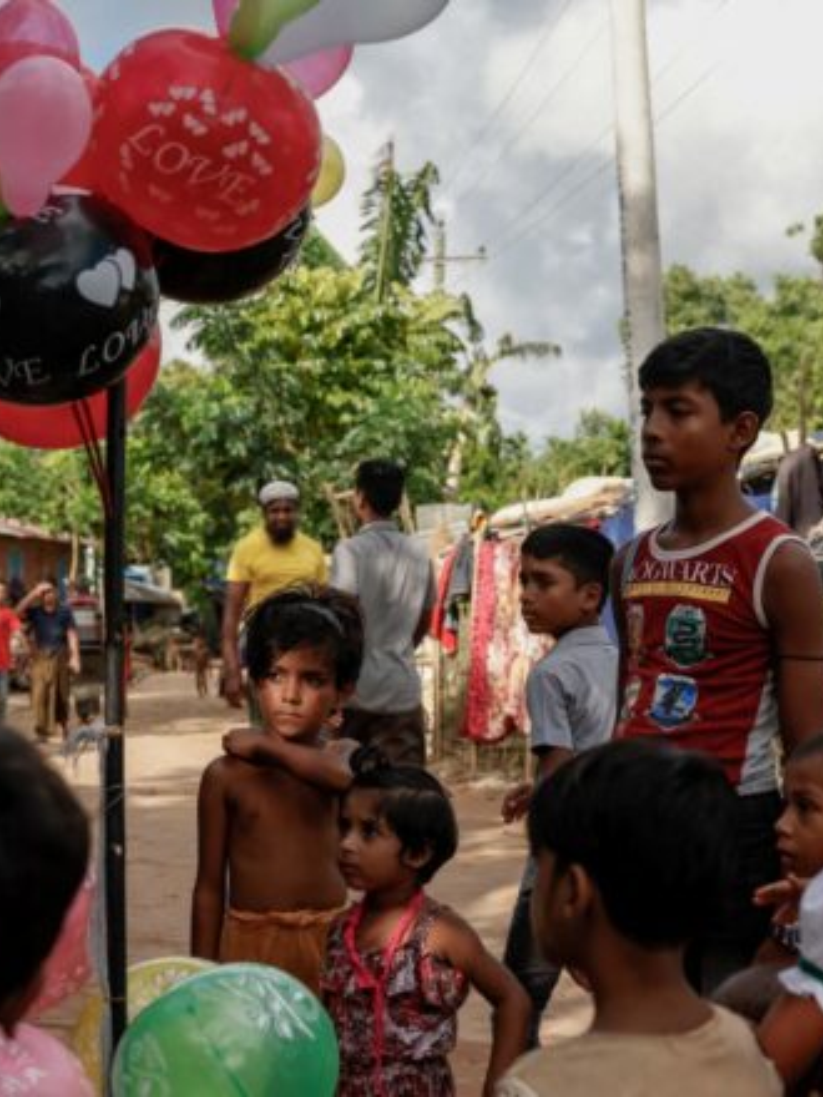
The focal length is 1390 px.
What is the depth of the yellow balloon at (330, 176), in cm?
385.5
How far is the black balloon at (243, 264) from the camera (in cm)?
348.2
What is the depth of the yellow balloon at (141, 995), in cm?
329.9
